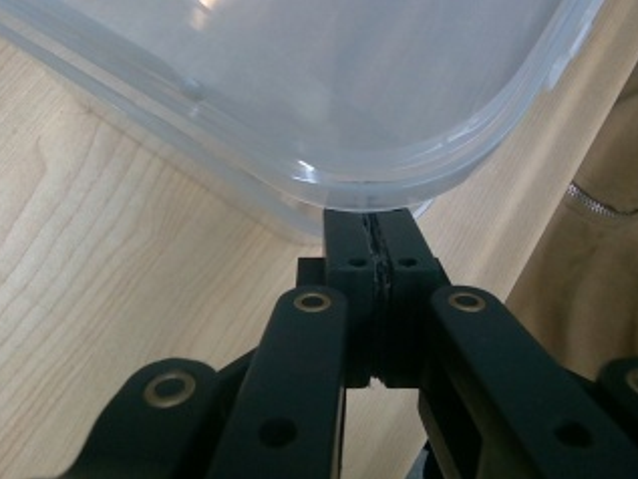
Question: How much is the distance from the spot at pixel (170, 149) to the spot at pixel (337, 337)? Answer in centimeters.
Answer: 19.1 centimeters

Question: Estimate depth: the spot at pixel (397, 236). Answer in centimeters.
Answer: 10.0 centimeters

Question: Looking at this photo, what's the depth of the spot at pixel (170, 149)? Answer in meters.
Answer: 0.230 meters

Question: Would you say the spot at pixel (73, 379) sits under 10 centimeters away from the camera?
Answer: No

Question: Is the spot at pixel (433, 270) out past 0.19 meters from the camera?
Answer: No

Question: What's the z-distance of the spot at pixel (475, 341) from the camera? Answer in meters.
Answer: 0.066 meters

